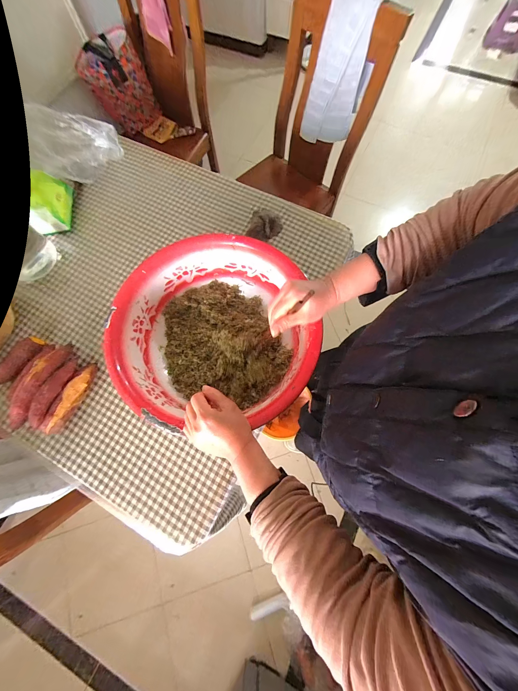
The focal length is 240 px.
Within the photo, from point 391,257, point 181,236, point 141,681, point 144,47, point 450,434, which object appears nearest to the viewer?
point 450,434

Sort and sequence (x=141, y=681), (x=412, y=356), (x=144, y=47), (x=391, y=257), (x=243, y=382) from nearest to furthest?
(x=412, y=356) → (x=391, y=257) → (x=243, y=382) → (x=141, y=681) → (x=144, y=47)

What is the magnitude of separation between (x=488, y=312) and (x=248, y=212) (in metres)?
0.651

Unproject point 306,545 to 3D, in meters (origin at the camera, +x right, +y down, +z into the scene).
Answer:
(0.051, 0.213, 0.261)

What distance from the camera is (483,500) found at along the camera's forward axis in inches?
5.11

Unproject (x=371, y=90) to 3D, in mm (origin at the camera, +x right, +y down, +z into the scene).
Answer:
(411, -934, 896)

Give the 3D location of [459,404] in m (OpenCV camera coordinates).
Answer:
(0.132, 0.039, 0.161)

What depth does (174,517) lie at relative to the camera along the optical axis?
476 mm

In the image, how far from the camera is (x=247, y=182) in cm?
129.0

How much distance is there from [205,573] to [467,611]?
1.416 m

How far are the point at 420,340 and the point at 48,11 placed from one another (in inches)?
67.66

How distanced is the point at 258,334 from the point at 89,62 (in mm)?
1415

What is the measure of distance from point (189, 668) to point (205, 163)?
2.553 metres

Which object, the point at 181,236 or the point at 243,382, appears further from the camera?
the point at 181,236

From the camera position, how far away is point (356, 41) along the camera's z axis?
82.3 cm

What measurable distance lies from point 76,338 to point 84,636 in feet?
4.691

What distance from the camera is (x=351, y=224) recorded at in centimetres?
185.1

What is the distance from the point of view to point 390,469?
0.188 metres

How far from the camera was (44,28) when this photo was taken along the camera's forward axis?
36.20 inches

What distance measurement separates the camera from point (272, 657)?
1.039 metres

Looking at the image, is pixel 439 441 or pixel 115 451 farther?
pixel 115 451

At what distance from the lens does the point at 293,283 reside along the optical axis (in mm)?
371

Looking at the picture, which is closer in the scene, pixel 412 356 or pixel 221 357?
pixel 412 356
